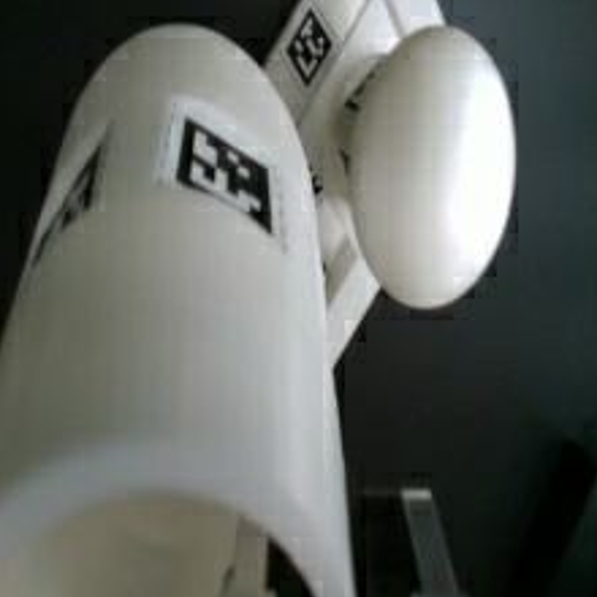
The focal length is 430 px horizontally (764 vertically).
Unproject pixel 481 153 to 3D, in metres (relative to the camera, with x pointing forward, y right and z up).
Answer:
(0.138, 0.059, 0.026)

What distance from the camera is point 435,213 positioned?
143mm

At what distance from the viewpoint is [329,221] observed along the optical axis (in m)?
0.277

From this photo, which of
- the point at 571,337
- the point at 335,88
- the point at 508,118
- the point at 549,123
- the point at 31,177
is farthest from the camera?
the point at 571,337

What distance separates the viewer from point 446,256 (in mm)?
147

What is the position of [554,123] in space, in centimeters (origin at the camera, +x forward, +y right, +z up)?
(32.2, 19.4, 7.5)

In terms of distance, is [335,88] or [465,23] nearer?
[335,88]

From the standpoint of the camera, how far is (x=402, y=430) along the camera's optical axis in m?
0.342

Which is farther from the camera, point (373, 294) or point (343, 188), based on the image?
point (373, 294)

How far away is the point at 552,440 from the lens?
385 millimetres

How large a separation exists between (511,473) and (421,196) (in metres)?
0.299

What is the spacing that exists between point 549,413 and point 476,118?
0.305 meters

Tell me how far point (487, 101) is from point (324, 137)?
91mm

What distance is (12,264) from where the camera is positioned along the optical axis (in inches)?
9.95

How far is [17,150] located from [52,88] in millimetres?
28

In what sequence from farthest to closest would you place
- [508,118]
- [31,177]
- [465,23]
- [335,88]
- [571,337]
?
1. [571,337]
2. [465,23]
3. [31,177]
4. [335,88]
5. [508,118]

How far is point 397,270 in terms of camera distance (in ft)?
0.508

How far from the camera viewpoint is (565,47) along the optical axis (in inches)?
12.29

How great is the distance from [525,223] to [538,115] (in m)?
0.047

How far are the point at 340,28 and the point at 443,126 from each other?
125 mm

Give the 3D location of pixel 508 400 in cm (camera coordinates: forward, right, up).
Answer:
(36.3, 17.9, -4.9)

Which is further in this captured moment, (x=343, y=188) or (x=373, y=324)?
(x=373, y=324)

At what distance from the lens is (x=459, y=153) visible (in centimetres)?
13.8
